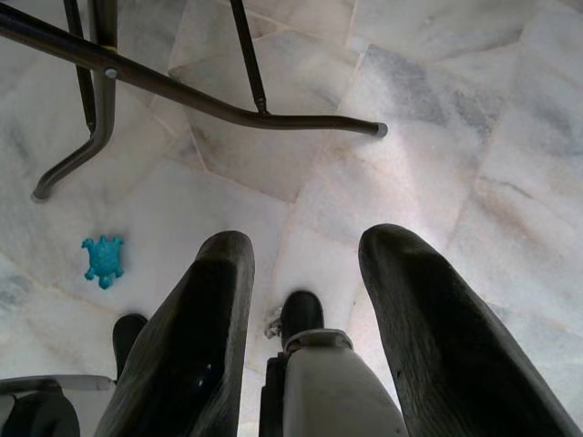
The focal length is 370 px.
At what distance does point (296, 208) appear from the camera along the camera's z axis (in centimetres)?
65.9

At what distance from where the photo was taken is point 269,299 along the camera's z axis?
64.4cm

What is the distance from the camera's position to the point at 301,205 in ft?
2.162

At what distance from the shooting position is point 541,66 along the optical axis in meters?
0.679

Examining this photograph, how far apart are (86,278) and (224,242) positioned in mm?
666

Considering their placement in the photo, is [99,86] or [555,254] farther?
[555,254]

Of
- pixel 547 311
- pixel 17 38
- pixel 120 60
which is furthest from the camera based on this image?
pixel 547 311

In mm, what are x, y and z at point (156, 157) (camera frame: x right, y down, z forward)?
(-244, -105, 674)

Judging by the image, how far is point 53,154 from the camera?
680 millimetres

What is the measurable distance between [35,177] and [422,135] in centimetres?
71.0

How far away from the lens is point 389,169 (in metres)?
0.664

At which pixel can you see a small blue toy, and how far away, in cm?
(103, 259), 64.7 cm

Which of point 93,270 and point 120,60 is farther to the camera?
point 93,270

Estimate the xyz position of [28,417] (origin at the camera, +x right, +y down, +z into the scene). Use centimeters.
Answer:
(-19.4, 14.9, 27.6)

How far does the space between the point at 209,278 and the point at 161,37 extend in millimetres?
760

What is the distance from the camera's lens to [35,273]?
661 mm

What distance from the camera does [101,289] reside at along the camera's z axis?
65.2 centimetres

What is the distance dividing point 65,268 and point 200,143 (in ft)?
1.077
